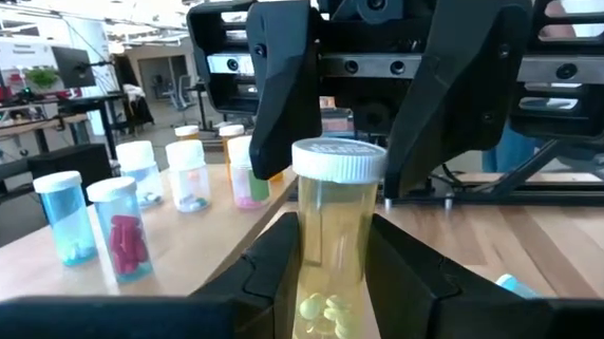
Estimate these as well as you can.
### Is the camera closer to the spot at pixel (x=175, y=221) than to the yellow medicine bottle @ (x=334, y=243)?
No.

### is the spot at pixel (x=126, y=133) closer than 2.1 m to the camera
No.

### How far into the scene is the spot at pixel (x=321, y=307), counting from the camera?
0.102 m.

